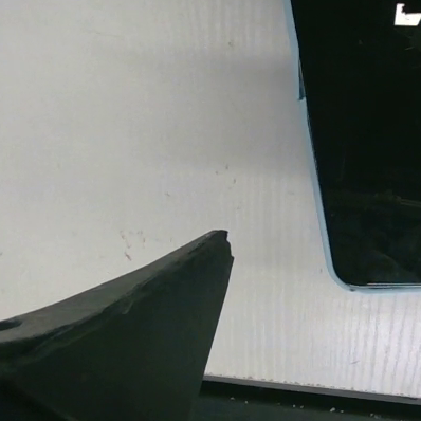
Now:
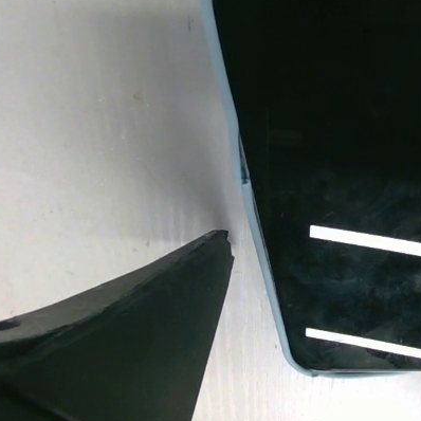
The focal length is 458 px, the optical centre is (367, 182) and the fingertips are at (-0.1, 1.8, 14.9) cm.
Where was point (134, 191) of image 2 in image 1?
[222, 120]
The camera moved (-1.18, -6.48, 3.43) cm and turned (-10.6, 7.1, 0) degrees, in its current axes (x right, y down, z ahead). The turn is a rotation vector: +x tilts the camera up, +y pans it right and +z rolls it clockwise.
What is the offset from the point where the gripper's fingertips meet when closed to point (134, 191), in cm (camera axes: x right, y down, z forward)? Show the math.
Same point in image 1: (222, 120)
Lens distortion: small
Corrected for the turn = (222, 120) rotated by (10.6, -7.1, 0) degrees = (148, 25)
Disparity in y = 25 − 191 = -166 px
Pixels from centre = 25 − 182 = -157 px
Depth = (focal length × move down − pixels from centre × move ahead) ÷ disparity = (458 × (-6.48) − (-157) × 3.43) ÷ (-166) = (-2967.84 − (-538.51)) ÷ (-166) = -2429.33 ÷ (-166) = 14.6 cm
Right of the camera = (x − centre x) × depth ÷ focal length = (134 − 367) × 14.6 ÷ 458 = -7.4 cm
Down from the camera = (y − centre y) × depth ÷ focal length = (191 − 182) × 14.6 ÷ 458 = 0.3 cm
Offset = (right, down, depth) − fingertips = (-7.4, 0.3, 14.6) − (-0.1, 1.8, 14.9) = (-7.3, -1.5, -0.3) cm
Between the fingers? no
